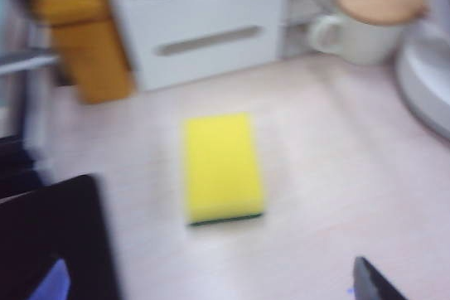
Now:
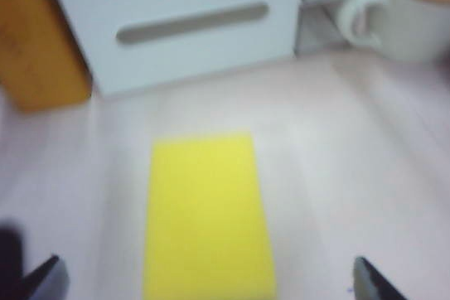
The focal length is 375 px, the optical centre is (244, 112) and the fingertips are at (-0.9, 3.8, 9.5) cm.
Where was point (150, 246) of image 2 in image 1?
[186, 181]
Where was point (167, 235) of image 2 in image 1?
[196, 175]
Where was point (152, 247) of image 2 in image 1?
[188, 181]
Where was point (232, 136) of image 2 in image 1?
[237, 114]
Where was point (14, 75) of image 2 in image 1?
[86, 78]
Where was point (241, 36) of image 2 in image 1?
[241, 48]
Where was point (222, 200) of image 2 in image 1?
[230, 154]
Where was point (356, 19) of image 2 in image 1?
[322, 35]
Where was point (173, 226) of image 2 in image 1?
[200, 170]
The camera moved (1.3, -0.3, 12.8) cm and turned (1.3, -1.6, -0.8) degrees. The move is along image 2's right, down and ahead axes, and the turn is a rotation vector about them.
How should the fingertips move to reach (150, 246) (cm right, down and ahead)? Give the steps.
Match in image 1: (186, 181)
Lens distortion: small
Corrected for the turn = (186, 181) rotated by (-1.3, 1.6, 0.8) degrees = (195, 189)
Shift in y = 189 - 246 = -57 px
Pixels from centre = 189 - 112 = 77 px
Depth = (focal length × move down - pixels from centre × move ahead) / shift = (375 × (-0.3) - 77 × 12.8) / (-57) = (-112.5 - 985.6) / (-57) = -1098.1 / (-57) = 19.3 cm
Right of the camera = (x - centre x) × depth / focal length = (150 - 244) × 19.3 / 375 = -4.8 cm
Down from the camera = (y - centre y) × depth / focal length = (246 - 112) × 19.3 / 375 = 6.9 cm
From the fingertips = (right, down, depth) - fingertips = (-4.8, 6.9, 19.3) - (-0.9, 3.8, 9.5) = (-3.9, 3.1, 9.8) cm
Would closing now pinch that exact spot? no
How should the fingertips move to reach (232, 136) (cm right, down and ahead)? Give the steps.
Match in image 1: (237, 114)
Lens distortion: small, but the shift is too small to rely on once the turn is undone
Depth ≈ 25.0 cm
Right of the camera = (x - centre x) × depth / focal length = (232 - 244) × 25.0 / 375 = -0.8 cm
Down from the camera = (y - centre y) × depth / focal length = (136 - 112) × 25.0 / 375 = 1.6 cm
From the fingertips = (right, down, depth) - fingertips = (-0.8, 1.6, 25.0) - (-0.9, 3.8, 9.5) = (0.1, -2.2, 15.5) cm
Would closing now pinch that exact spot? no
